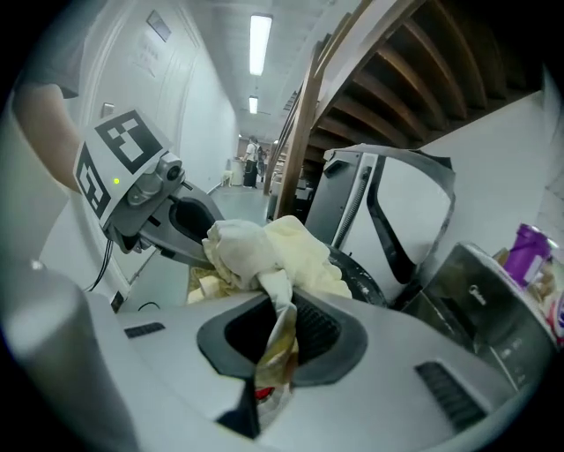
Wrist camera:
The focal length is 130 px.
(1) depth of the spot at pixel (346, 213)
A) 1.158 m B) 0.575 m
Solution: B
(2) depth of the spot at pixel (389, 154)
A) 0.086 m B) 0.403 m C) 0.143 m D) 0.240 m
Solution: B
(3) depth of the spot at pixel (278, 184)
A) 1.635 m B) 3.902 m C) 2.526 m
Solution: A
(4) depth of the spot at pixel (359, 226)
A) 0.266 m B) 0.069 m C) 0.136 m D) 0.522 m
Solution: D
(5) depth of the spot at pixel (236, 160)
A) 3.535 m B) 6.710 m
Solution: A
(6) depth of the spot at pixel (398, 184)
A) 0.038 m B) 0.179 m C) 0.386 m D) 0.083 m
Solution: C
